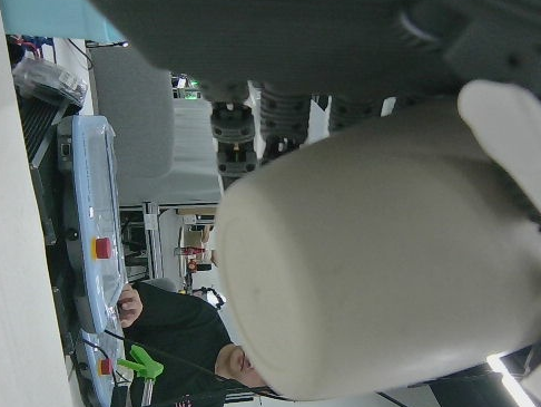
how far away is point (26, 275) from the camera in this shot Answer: 50.2 cm.
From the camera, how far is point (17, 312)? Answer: Point (17, 312) sits about 47.6 cm away.
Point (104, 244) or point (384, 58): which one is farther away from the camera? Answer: Probably point (104, 244).
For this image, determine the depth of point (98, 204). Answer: 76.5 cm from the camera.
